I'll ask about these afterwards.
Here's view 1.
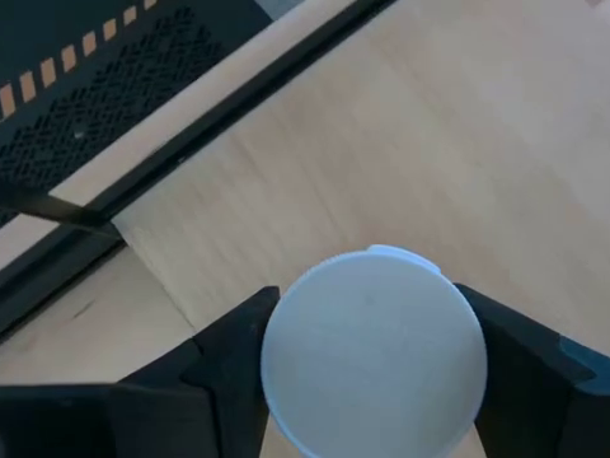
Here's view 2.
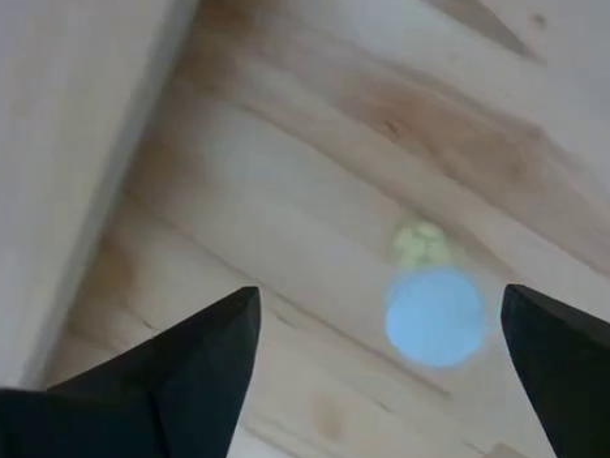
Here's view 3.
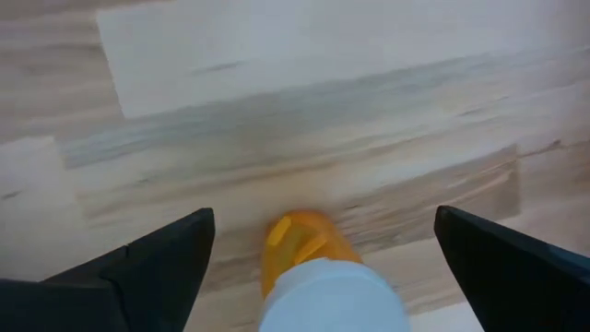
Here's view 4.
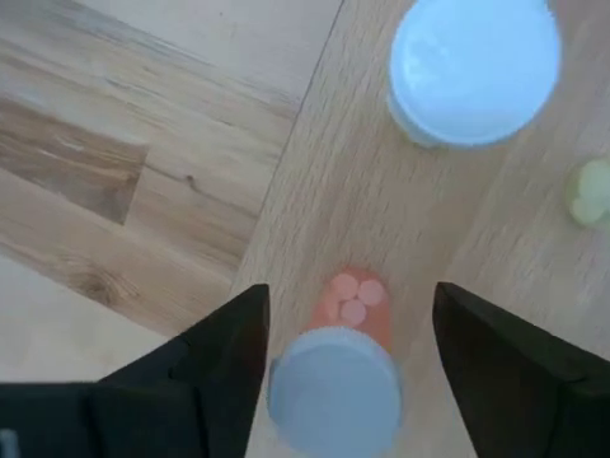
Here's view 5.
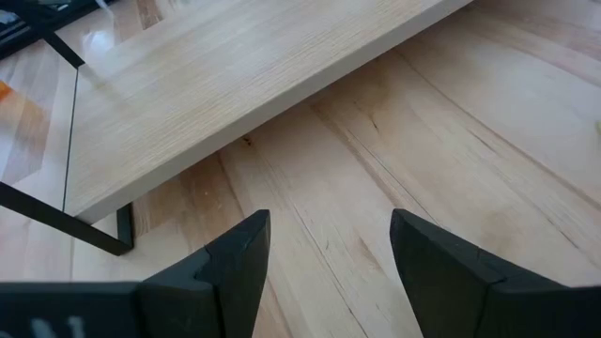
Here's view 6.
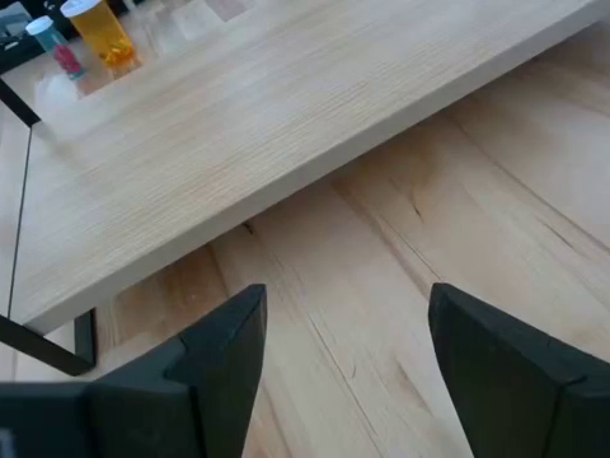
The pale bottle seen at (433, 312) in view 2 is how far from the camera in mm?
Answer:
105 mm.
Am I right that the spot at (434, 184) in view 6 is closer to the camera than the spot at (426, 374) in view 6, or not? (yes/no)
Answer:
No.
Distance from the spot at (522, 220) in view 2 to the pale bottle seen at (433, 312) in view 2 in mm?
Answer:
72 mm.
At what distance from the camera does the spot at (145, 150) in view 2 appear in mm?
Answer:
171 mm.
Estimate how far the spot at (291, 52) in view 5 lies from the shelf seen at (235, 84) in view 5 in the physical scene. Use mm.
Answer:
44 mm.
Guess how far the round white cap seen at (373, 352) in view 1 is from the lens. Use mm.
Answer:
80 mm.
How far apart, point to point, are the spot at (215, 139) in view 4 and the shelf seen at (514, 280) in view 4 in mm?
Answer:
137 mm.
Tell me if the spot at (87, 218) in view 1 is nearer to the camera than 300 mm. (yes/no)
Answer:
Yes.
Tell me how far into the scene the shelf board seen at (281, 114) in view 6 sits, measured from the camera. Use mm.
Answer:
222 mm.
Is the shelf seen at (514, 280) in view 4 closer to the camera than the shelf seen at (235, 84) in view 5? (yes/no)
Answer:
Yes.
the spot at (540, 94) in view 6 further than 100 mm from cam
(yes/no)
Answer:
Yes.
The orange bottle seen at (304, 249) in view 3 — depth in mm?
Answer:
104 mm.
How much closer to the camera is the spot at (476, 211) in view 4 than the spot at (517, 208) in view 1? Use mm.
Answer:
21 mm.
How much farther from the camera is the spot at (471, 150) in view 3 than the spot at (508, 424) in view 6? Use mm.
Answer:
79 mm.
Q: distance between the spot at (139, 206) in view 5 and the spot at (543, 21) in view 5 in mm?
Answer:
323 mm.
